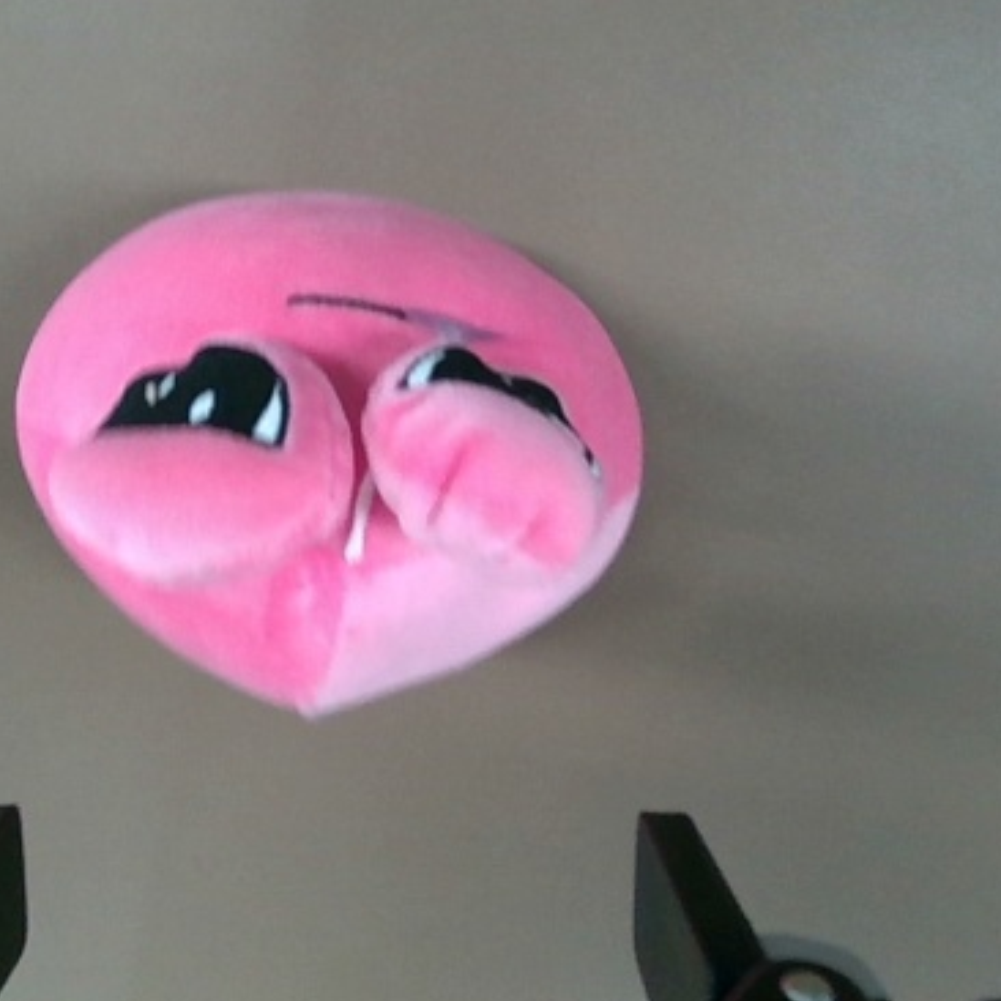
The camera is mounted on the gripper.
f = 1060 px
Is the width of the toy at (x=329, y=436) above 0.3 metres? Yes or no? no
Report the depth value at the toy at (x=329, y=436). Report lengths in metres. Number only. 0.212
